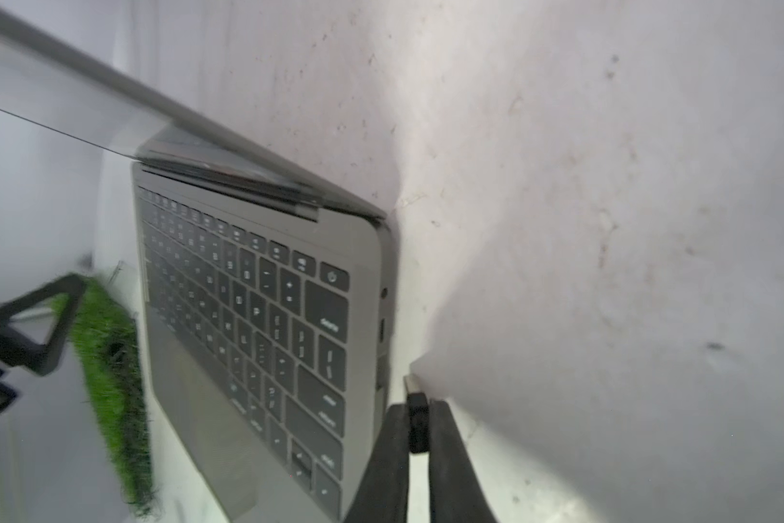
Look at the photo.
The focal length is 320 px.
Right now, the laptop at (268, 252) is 9.3 centimetres from the gripper tips.
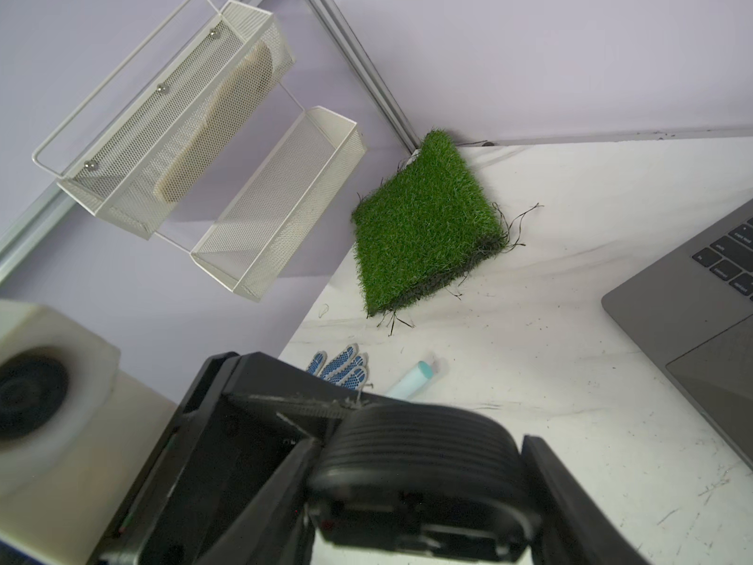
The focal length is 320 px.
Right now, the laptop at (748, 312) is 34.1 centimetres from the gripper tips.
